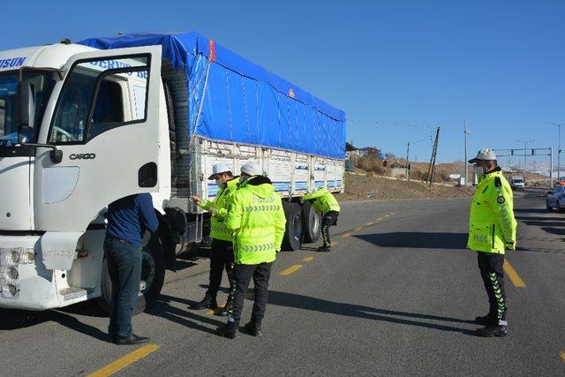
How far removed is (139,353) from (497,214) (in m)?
3.74

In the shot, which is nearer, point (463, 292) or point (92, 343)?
point (92, 343)

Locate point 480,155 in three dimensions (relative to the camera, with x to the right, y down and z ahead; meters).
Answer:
(2.13, -0.35, 5.63)

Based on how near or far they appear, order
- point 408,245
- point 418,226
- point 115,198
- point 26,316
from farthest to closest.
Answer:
point 418,226 → point 408,245 → point 26,316 → point 115,198

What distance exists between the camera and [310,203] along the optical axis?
1198 centimetres

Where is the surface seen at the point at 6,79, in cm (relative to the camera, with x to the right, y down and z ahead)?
(-276, -109, 523)

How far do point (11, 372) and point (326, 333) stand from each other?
2915mm

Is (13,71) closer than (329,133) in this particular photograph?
Yes

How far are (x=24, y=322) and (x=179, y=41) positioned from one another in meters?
3.71

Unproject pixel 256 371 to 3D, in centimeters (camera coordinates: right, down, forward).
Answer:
(-22, 153, 439)

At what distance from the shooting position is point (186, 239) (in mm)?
6621

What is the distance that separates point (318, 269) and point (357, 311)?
2723 millimetres

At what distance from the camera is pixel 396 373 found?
4379 millimetres

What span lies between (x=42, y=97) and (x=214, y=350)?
2.95 m

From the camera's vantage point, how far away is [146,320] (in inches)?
227

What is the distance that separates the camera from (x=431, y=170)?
62.6m

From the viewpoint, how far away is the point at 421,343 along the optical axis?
512cm

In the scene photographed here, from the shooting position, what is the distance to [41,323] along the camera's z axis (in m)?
5.66

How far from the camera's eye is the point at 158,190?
4.85 metres

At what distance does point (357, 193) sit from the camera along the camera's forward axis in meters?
42.8

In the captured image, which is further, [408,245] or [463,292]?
[408,245]

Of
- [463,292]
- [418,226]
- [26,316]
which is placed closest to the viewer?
[26,316]

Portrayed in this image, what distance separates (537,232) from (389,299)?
11497 mm
